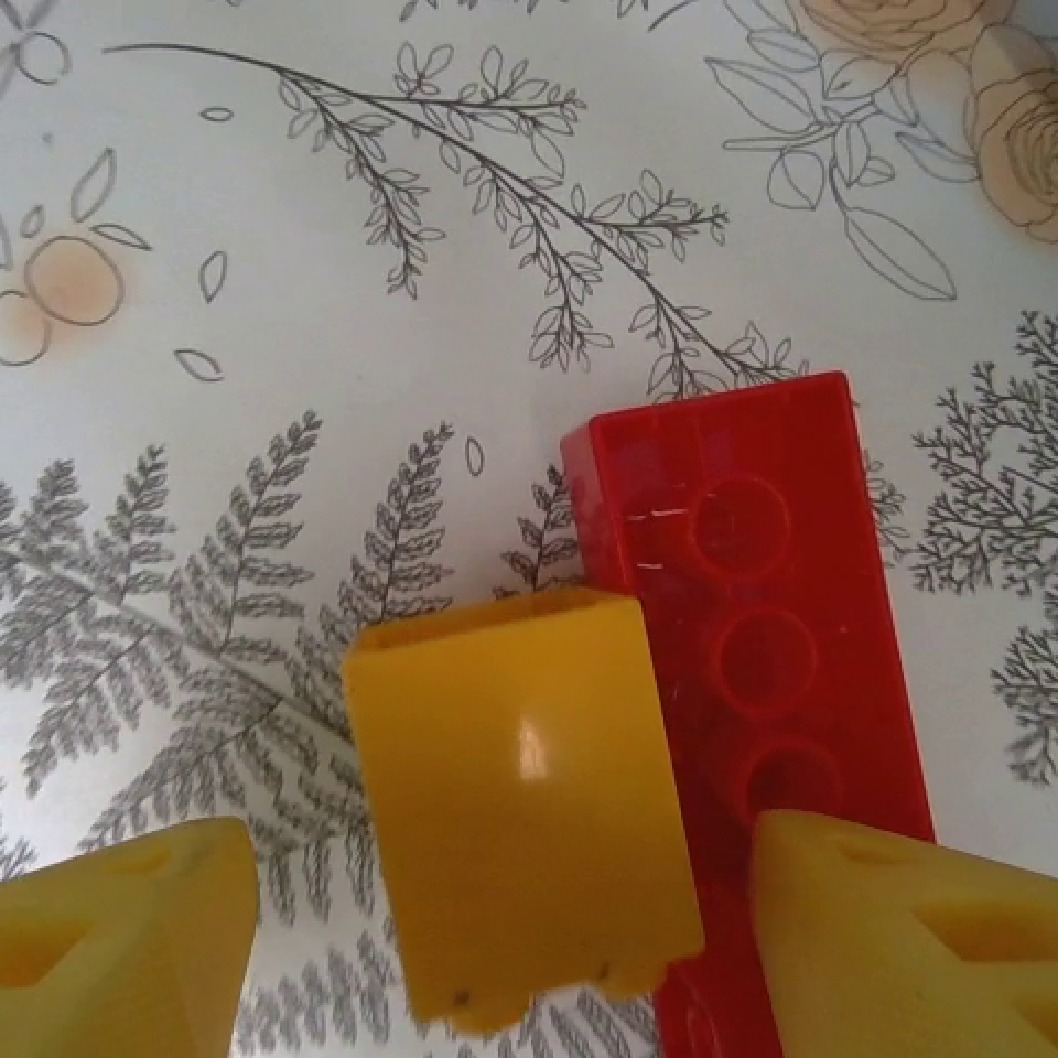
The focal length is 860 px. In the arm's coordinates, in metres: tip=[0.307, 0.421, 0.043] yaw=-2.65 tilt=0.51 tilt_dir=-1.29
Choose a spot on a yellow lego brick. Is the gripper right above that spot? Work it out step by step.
Yellow lego brick: at (521, 827)
Spot straight below the gripper: (504, 856)
Offset right in the picture ≈ 0.001 m
Offset up in the picture ≈ 0.004 m
Picture right, in the arm's axes = (cos(yaw), sin(yaw)) = (cos(-2.65), sin(-2.65)) = (-0.882, -0.472)
Picture up, in the arm's axes = (-sin(yaw), cos(yaw)) = (0.472, -0.882)
Move = offset right · picture right + offset up · picture up = 0.001 · (-0.882, -0.472) + 0.004 · (0.472, -0.882) = (0.001, -0.004) m
New position = tip + move = (0.307, 0.421) + (0.001, -0.004) = (0.308, 0.417) m
Length of the move = √(0.001² + (-0.004)²) = 0.004 m
Lined up (within 0.02 m)? 0.004 < 0.02, so yes
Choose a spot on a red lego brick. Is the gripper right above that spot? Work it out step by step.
Red lego brick: at (752, 598)
Spot straight below the gripper: (504, 856)
Offset right in the picture ≈ 0.030 m
Offset up in the picture ≈ 0.027 m
Picture right, in the arm's axes = (cos(yaw), sin(yaw)) = (cos(-2.65), sin(-2.65)) = (-0.882, -0.472)
Picture up, in the arm's axes = (-sin(yaw), cos(yaw)) = (0.472, -0.882)
Move = offset right · picture right + offset up · picture up = 0.030 · (-0.882, -0.472) + 0.027 · (0.472, -0.882) = (-0.014, -0.038) m
New position = tip + move = (0.307, 0.421) + (-0.014, -0.038) = (0.293, 0.383) m
Length of the move = √((-0.014)² + (-0.038)²) = 0.040 m
Lined up (within 0.02 m)? 0.040 ≥ 0.02, so no
